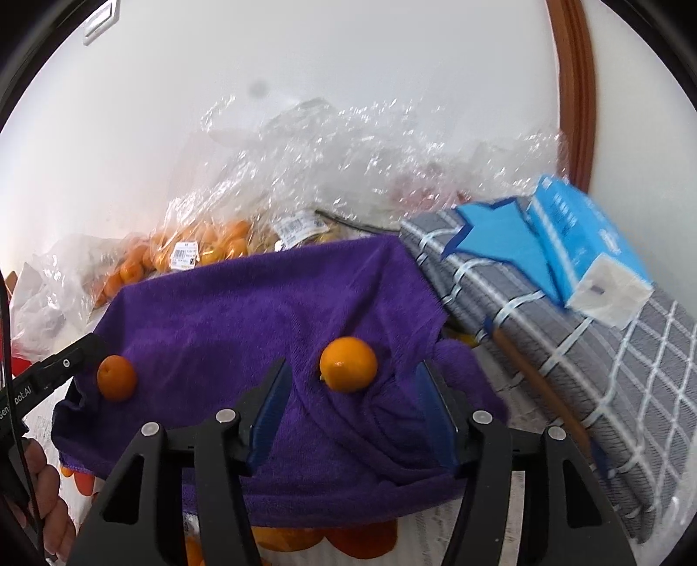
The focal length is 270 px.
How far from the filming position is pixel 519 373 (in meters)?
0.14

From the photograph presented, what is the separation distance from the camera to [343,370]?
15.1cm

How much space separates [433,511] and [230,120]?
0.46 m

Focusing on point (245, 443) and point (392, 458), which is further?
point (392, 458)

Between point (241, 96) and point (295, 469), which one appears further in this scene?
point (241, 96)

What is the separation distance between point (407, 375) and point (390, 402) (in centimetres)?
1.9

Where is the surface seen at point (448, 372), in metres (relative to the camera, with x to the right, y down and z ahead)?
(0.051, 0.042, 0.135)

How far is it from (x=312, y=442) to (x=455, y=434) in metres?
0.10

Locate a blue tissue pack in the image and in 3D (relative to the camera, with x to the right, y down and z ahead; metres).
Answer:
(580,253), at (0.169, -0.032, 0.146)

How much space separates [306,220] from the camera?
284 mm

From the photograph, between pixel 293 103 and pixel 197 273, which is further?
pixel 293 103

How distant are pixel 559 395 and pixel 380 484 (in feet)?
0.36

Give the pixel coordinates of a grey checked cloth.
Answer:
[588,331]

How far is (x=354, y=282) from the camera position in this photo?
21.8 cm

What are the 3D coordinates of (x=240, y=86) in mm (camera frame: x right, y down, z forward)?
(-156, -287, 259)

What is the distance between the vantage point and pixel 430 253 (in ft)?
0.65

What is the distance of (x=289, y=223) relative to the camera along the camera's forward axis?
11.03 inches

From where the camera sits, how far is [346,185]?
1.010 ft

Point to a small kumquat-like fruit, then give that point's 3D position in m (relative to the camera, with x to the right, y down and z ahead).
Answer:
(349,364), at (-0.003, 0.039, 0.152)

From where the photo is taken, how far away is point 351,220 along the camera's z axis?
27.9cm
